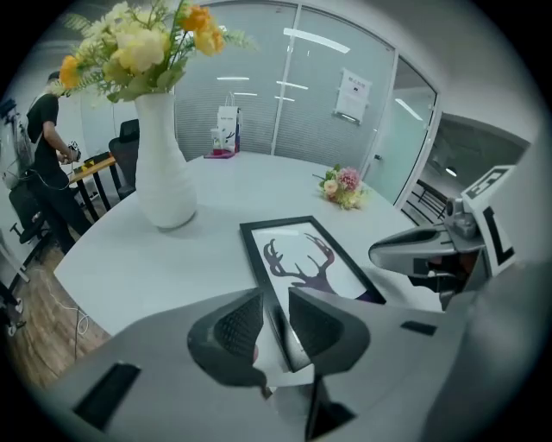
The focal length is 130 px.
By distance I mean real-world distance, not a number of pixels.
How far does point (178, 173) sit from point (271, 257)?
0.184 meters

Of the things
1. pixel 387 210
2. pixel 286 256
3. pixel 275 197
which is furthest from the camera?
pixel 387 210

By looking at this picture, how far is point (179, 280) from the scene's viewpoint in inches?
5.10

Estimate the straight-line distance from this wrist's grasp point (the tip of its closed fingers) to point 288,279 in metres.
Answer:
0.052

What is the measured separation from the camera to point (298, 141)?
1115mm

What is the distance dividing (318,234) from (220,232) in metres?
0.176

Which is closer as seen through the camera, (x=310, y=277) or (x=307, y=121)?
(x=310, y=277)

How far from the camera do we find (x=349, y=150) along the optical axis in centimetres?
114.6

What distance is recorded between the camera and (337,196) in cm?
34.8

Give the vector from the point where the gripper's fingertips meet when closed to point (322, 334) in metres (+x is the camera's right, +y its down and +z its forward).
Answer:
(0.021, 0.016, -0.047)

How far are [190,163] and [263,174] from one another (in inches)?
13.91

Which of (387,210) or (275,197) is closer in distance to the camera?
(275,197)

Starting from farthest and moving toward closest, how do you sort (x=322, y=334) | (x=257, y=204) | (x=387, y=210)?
(x=387, y=210), (x=257, y=204), (x=322, y=334)

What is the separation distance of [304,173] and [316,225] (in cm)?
38.2

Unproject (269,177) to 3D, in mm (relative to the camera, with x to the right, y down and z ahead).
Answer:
(-21, -161, 454)

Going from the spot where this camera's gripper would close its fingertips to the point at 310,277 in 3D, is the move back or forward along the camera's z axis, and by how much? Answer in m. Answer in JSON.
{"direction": "forward", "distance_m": 0.053}

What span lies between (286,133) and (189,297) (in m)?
1.337

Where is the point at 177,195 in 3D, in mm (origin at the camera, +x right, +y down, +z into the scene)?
(-148, -40, 167)

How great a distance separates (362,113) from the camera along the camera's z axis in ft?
2.976

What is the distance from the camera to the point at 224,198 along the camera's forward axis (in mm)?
293

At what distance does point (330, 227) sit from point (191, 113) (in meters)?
1.584

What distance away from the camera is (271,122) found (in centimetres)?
101.6

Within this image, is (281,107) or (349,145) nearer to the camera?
(281,107)

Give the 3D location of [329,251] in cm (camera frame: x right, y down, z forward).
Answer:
(9.1, 5.0, 20.5)

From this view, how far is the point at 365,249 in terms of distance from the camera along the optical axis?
22.5cm

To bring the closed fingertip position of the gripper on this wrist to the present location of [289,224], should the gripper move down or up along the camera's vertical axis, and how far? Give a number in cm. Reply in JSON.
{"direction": "up", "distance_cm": 4.9}

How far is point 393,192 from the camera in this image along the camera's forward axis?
1.539 meters
